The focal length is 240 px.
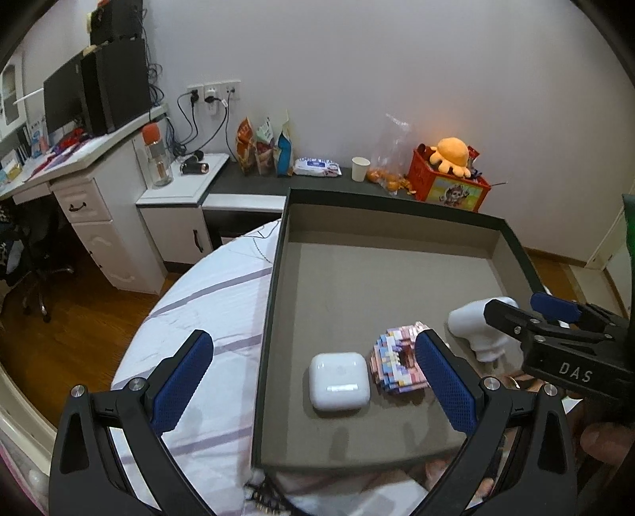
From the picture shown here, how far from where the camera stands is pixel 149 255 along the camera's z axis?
2.985ft

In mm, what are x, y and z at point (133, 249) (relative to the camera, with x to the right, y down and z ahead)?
(-710, -47, 790)

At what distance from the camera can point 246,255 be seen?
24.8 cm

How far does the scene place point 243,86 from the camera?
78.1cm

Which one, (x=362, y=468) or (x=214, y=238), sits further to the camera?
(x=214, y=238)

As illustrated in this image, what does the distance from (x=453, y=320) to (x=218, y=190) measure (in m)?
0.89

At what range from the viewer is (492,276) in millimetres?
249

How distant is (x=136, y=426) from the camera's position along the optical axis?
4.3cm

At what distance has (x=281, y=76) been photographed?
2.475 ft

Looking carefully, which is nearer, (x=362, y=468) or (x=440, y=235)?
(x=362, y=468)

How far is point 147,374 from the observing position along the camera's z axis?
15.2 cm

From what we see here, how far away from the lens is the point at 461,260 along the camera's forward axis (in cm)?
26.3

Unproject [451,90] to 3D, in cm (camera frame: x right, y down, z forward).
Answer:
(58.8, -71.7, 71.4)

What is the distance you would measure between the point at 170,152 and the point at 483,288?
1.24m

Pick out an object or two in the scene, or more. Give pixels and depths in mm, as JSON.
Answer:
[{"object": "white case", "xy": [338, 380], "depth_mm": 149}]

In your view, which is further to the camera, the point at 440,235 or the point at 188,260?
the point at 188,260

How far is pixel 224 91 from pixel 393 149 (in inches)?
29.08

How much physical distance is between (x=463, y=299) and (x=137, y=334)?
331mm
